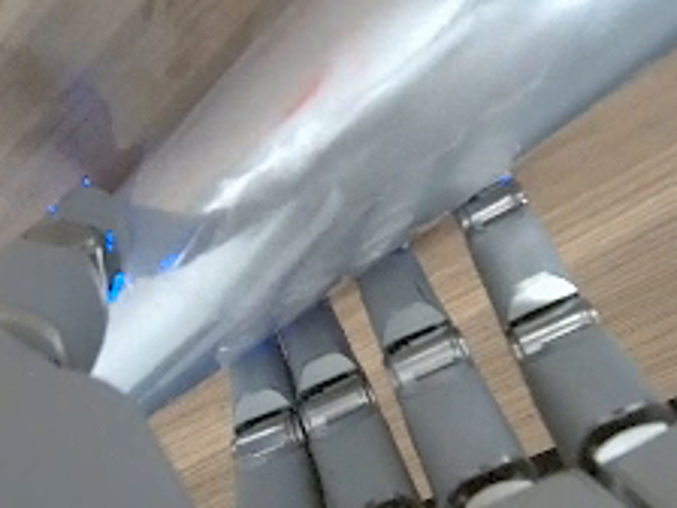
(1) How far is the spot at pixel (77, 116) away from the spot at pixel (669, 92), in metres? Digits only.
Solution: 0.122
(2) Estimate the distance from the camera to the spot at pixel (639, 216). In metres, please. Digits only.
Solution: 0.182
(3) distance from the spot at pixel (639, 216) to the spot at pixel (216, 16), in metres? Digits only.
Solution: 0.120
(4) Distance of the spot at pixel (560, 176) from camera < 0.2m? True or false?
Solution: true
(5) The spot at pixel (77, 116) nearer to the lens than the spot at pixel (669, 92)? True or false?
Solution: true
